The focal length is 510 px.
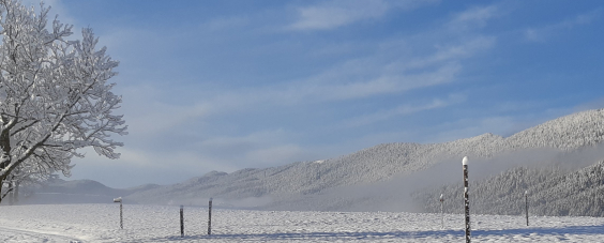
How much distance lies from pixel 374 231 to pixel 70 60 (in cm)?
1493

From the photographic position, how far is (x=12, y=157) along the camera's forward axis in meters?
21.8

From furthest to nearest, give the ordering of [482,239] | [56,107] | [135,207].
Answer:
[135,207] > [56,107] > [482,239]

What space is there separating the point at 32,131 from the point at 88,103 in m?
2.83

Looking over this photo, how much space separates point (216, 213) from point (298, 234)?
17868mm

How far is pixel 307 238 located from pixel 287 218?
11.3 meters

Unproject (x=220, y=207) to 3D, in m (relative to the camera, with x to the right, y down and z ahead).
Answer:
(-7.80, 8.54, 50.14)

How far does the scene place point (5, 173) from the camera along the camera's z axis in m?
21.6

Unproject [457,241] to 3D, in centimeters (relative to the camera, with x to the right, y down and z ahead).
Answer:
(566, 434, 1752)

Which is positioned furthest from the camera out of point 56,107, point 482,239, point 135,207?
point 135,207

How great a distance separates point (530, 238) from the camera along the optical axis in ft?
58.1

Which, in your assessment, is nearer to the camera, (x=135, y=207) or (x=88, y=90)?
(x=88, y=90)

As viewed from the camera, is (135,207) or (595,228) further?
(135,207)

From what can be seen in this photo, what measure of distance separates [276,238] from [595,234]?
12.6m

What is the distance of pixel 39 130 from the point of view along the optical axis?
73.7ft

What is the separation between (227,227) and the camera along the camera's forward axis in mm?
27666

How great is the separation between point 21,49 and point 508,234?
810 inches

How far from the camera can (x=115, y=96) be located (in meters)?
23.0

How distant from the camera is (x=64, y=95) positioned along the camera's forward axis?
21474 mm

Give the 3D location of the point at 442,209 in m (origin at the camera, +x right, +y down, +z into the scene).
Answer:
(6.63, 4.13, 22.85)

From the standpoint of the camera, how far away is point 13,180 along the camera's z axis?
2346 centimetres

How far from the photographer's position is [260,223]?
29.7 m

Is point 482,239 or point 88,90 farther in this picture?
point 88,90
